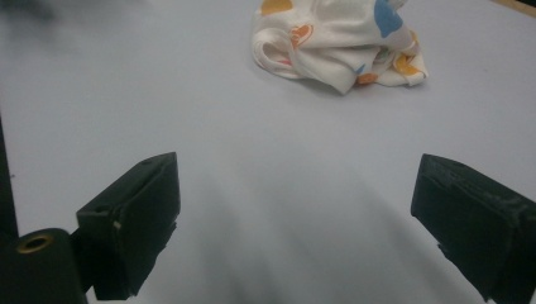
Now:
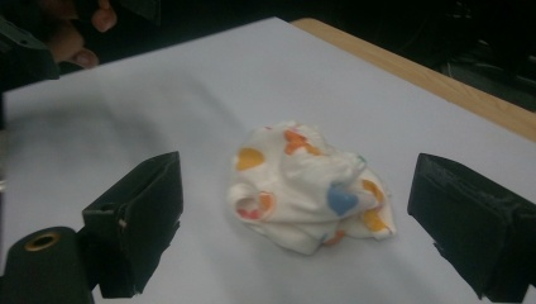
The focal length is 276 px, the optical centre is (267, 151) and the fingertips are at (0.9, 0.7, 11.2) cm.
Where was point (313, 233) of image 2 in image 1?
[352, 62]
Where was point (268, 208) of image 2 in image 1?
[304, 34]
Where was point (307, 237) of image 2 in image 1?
[345, 68]
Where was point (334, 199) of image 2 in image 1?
[381, 12]
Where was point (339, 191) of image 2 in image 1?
[387, 3]
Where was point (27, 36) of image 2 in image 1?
out of view
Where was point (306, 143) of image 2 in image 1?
out of view
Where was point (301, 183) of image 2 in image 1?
[343, 3]
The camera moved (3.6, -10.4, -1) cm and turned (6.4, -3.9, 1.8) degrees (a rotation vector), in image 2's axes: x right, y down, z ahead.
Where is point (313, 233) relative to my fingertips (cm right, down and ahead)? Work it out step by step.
In image 1: (352, 62)
Lens distortion: small
Corrected for the turn = (352, 62) rotated by (-6.4, 3.9, -1.8) degrees = (368, 91)
Parallax in y = 91 − 233 = -142 px
Pixels from centre = 91 − 151 = -60 px
Depth = (focal length × move down − pixels from centre × move ahead) / parallax = (276 × (-10.4) − (-60) × (-1)) / (-142) = (-2870.4 − 60) / (-142) = -2930.4 / (-142) = 20.6 cm
Right of the camera = (x − centre x) × depth / focal length = (313 − 267) × 20.6 / 276 = 3.4 cm
Down from the camera = (y − centre y) × depth / focal length = (233 − 151) × 20.6 / 276 = 6.1 cm
From the fingertips = (right, down, depth) − fingertips = (3.4, 6.1, 20.6) − (0.9, 0.7, 11.2) = (2.5, 5.4, 9.4) cm
Would the fingertips close on that exact spot? no
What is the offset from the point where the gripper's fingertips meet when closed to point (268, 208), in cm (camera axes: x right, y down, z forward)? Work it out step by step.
In image 1: (304, 34)
Lens distortion: small
Corrected for the turn = (304, 34) rotated by (-6.4, 3.9, -1.8) degrees = (318, 66)
Parallax in y = 66 − 208 = -142 px
Pixels from centre = 66 − 151 = -85 px
Depth = (focal length × move down − pixels from centre × move ahead) / parallax = (276 × (-10.4) − (-85) × (-1)) / (-142) = (-2870.4 − 85) / (-142) = -2955.4 / (-142) = 20.8 cm
Right of the camera = (x − centre x) × depth / focal length = (268 − 267) × 20.8 / 276 = 0.1 cm
Down from the camera = (y − centre y) × depth / focal length = (208 − 151) × 20.8 / 276 = 4.3 cm
From the fingertips = (right, down, depth) − fingertips = (0.1, 4.3, 20.8) − (0.9, 0.7, 11.2) = (-0.8, 3.6, 9.6) cm
Would the fingertips close on that exact spot? no
